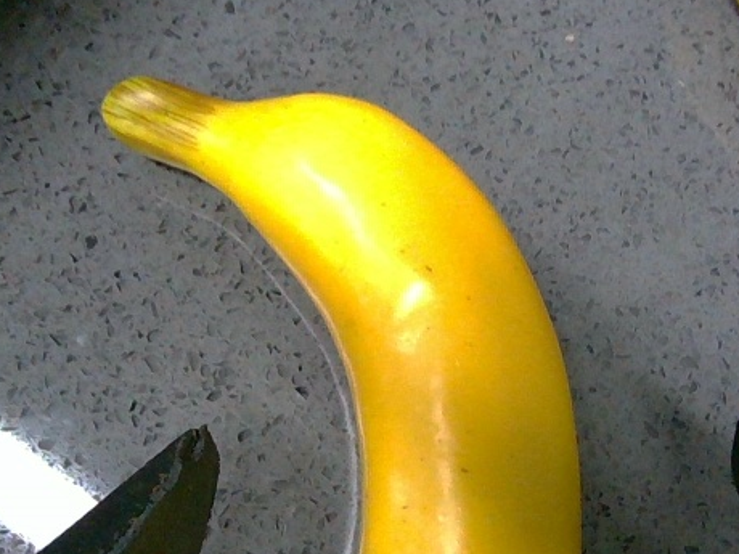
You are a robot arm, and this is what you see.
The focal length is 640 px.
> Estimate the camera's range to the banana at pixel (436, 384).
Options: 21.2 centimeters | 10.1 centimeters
10.1 centimeters
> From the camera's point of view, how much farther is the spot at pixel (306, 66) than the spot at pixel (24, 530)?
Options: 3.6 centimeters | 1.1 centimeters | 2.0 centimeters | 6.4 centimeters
3.6 centimeters
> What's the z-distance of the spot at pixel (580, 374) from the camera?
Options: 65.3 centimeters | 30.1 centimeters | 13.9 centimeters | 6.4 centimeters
13.9 centimeters
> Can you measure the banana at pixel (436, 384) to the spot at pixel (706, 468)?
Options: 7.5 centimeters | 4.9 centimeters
7.5 centimeters
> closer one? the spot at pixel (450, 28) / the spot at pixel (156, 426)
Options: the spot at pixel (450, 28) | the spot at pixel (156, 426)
the spot at pixel (156, 426)
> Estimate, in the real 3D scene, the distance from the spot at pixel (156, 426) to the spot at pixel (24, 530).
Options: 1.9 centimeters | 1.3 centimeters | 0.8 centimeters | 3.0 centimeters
3.0 centimeters
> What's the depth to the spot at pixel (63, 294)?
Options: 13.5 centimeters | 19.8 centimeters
13.5 centimeters
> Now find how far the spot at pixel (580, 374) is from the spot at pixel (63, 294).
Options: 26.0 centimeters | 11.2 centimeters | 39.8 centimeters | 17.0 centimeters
11.2 centimeters
